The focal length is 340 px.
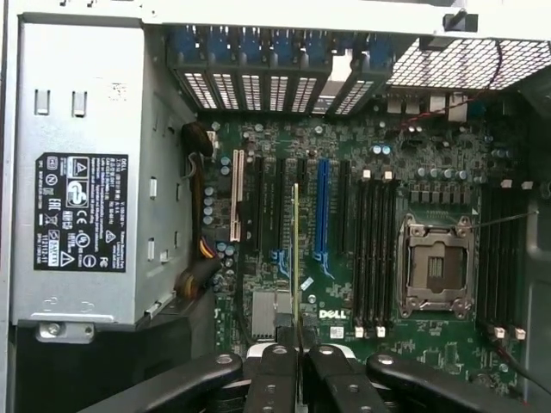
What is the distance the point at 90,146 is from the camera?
0.183m

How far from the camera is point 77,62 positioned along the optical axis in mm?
182

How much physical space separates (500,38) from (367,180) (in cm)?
15.5

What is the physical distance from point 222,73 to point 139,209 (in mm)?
111

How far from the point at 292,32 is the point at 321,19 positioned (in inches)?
0.99

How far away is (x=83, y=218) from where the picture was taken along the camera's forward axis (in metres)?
0.183

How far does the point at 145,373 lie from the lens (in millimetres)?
189

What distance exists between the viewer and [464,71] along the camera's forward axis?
262 mm

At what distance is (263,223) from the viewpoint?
331 millimetres

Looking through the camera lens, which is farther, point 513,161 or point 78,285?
point 513,161

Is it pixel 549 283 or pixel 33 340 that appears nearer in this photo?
pixel 33 340

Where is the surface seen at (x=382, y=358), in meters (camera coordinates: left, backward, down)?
(-0.031, -0.095, 0.042)

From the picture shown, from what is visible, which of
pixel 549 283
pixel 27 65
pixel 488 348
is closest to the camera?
pixel 27 65

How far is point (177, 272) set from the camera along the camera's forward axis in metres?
0.274

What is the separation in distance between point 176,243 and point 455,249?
0.264 meters

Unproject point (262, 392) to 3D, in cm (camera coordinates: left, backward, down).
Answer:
(0.3, -7.9, 4.3)

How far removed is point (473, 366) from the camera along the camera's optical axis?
335mm

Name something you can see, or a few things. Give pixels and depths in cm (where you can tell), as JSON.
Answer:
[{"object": "ram", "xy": [296, 249]}, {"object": "label", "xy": [80, 211], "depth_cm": 18.3}]
